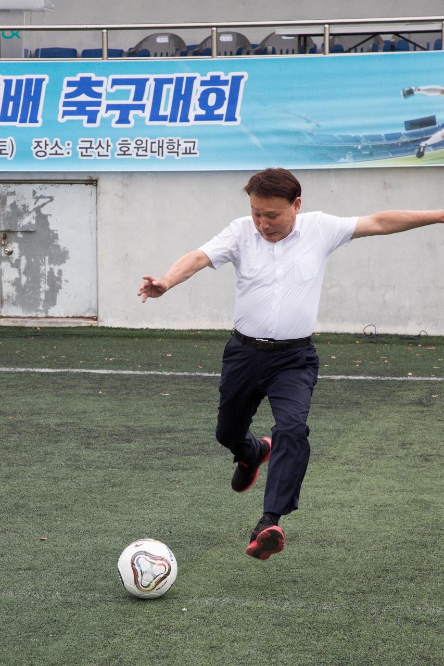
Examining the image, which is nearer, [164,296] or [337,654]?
[337,654]

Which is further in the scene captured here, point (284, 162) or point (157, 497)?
point (284, 162)

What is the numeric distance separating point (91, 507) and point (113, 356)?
20.2 feet

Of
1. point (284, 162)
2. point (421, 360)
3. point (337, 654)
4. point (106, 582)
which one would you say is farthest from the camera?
point (284, 162)

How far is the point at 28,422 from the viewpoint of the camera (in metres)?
7.38

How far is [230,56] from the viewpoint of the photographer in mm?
13109

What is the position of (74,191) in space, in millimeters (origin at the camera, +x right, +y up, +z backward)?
(-2424, 2325, -13609)

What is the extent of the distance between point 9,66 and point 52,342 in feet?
15.2

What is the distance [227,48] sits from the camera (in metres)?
15.4

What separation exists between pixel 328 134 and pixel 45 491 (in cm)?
886

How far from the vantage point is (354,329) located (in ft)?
43.5

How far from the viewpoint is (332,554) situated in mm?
4344

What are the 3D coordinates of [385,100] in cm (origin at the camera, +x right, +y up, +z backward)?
(248, 352, -1254)

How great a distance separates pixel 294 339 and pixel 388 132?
9.11 metres

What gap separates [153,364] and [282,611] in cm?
705

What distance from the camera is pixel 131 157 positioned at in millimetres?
13266

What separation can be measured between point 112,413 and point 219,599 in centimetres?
417

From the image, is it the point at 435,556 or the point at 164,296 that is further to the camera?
the point at 164,296

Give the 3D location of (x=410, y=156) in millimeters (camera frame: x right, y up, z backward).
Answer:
(2868, 2675, -12602)

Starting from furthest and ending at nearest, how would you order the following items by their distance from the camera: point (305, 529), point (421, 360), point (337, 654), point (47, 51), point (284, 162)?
1. point (47, 51)
2. point (284, 162)
3. point (421, 360)
4. point (305, 529)
5. point (337, 654)

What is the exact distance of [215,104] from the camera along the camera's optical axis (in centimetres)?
1303

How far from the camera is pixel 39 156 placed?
44.0ft

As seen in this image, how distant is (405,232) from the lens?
501 inches
